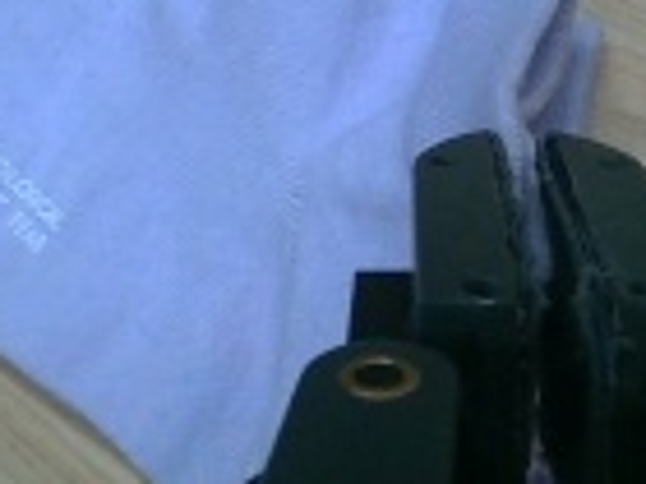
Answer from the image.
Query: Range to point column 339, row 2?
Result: approximately 5.5 inches
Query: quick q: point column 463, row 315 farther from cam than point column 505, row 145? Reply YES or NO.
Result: NO
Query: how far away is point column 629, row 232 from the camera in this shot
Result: approximately 3.2 inches
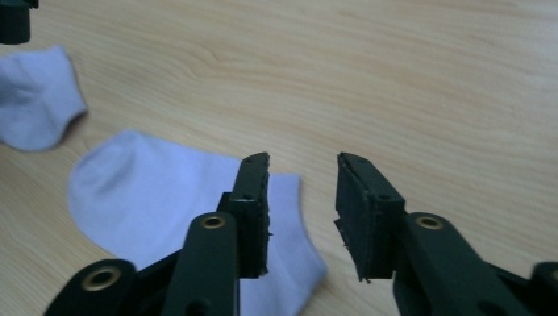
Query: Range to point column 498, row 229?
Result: approximately 5.8 inches
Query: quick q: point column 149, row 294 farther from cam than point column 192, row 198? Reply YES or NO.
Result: NO
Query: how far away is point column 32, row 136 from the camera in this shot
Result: approximately 8.9 inches
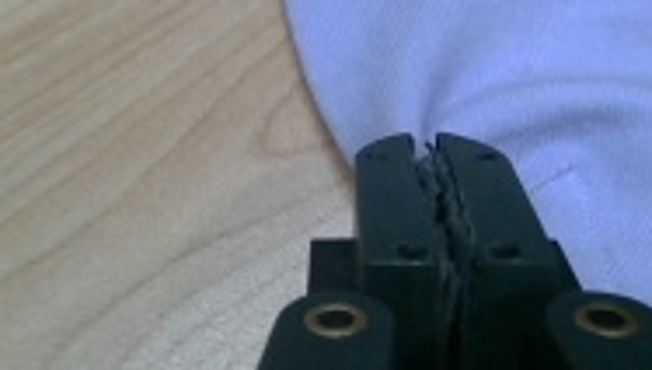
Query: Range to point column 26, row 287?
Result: approximately 4.3 inches
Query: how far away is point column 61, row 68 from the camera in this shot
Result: approximately 4.9 inches
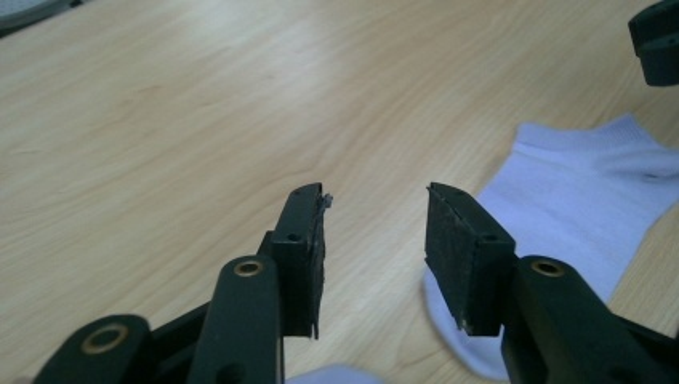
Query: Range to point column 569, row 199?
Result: approximately 8.0 inches
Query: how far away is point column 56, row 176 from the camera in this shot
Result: approximately 9.5 inches
